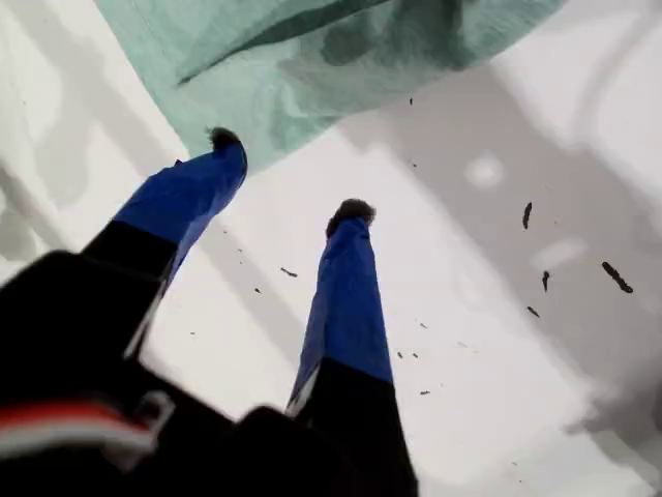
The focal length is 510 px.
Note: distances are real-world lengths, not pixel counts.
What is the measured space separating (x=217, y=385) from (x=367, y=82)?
260mm

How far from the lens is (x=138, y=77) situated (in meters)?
0.274

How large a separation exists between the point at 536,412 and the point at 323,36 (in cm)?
20.2

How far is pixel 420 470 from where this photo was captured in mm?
316

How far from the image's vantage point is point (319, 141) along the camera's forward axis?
23.8cm

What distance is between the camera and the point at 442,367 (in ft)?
0.879

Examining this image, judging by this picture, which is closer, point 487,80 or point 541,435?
point 487,80

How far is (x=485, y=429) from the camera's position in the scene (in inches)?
10.76

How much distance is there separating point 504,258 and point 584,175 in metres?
0.048

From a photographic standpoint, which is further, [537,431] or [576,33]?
[537,431]

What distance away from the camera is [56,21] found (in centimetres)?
28.3

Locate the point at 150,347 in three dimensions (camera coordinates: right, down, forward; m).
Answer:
(-0.137, 0.076, 0.395)

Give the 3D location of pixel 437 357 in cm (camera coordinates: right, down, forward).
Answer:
(5.8, 5.7, 26.7)

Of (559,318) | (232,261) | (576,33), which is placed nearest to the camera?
(576,33)

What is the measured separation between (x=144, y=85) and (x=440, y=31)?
16.6cm

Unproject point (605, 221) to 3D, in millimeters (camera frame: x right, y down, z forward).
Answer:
(105, -11, 192)

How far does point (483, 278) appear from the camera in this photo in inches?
9.08

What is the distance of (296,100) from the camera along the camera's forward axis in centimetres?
22.8

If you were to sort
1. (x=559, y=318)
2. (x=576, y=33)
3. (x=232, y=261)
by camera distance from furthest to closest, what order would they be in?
(x=232, y=261), (x=559, y=318), (x=576, y=33)

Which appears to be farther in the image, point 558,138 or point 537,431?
point 537,431

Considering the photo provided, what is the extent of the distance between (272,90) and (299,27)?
3.1 cm

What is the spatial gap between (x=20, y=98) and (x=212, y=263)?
0.164 meters

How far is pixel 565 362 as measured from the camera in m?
0.230
